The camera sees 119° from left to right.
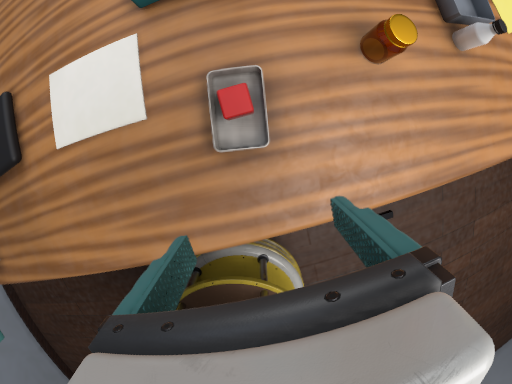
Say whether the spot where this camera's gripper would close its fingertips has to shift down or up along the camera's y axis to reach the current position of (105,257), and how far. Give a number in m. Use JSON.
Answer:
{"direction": "down", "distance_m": 0.104}

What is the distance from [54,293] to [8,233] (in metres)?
1.441

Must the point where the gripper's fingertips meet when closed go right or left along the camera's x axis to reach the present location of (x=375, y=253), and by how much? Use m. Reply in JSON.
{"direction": "right", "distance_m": 0.051}

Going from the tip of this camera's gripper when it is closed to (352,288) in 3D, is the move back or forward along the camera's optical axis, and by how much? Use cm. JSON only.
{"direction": "back", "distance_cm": 12.1}

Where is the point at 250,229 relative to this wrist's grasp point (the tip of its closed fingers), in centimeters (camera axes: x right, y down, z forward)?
(-1.3, 3.3, 22.7)

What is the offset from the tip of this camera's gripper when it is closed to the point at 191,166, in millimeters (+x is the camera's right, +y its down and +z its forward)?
(-107, -71, 204)

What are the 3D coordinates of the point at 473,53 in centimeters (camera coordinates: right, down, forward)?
(46.7, -29.8, 32.3)

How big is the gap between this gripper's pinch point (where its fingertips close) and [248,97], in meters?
0.212

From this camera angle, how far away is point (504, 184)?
1.132m

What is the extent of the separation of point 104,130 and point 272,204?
32.1cm

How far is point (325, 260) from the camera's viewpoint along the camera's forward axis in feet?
4.062

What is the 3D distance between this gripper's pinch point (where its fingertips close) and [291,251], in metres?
1.092

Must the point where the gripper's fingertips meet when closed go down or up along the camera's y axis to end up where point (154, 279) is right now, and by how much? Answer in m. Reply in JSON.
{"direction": "down", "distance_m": 0.018}

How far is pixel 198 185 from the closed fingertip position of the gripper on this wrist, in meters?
0.235

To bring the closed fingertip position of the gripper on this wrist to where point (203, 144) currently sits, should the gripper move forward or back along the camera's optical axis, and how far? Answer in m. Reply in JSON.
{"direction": "forward", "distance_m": 0.196}

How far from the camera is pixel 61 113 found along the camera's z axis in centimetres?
35.9

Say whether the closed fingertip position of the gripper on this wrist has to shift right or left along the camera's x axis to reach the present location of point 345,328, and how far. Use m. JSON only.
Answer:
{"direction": "right", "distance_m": 0.017}

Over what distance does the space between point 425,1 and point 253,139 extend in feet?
1.508

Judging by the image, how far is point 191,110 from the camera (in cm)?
36.6

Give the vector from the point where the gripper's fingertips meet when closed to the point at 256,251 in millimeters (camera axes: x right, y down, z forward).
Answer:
(-2, 219, 830)
